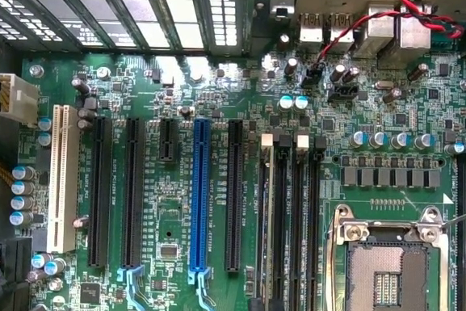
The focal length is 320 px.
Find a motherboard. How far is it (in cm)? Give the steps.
Location: (190, 187)
Opposite edges: (10, 218), (455, 212)
Apparent size = √((455 − 10)² + (218 − 212)²) = 445 px
Actual size ≈ 27.2 cm
Distance from the camera = focal length × actual size ÷ apparent size = 320 × 27.2 ÷ 445 = 19.6 cm
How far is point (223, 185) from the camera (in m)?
0.197
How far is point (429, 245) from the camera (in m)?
0.196
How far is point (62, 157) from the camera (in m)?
0.182
